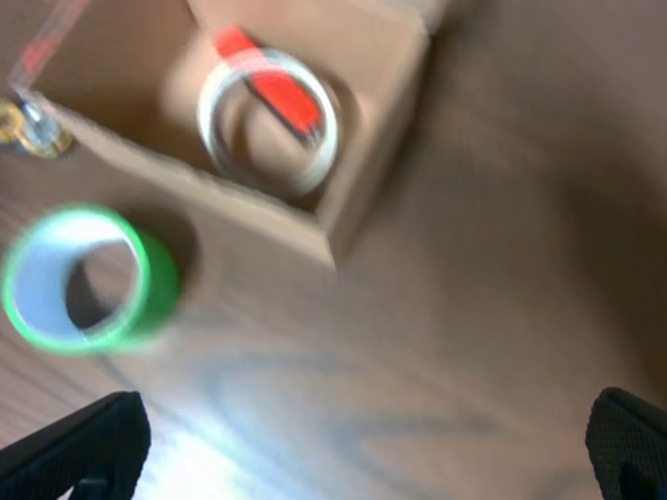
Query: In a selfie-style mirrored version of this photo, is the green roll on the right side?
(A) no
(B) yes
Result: (B) yes
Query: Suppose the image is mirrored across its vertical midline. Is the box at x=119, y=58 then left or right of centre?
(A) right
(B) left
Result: (A) right
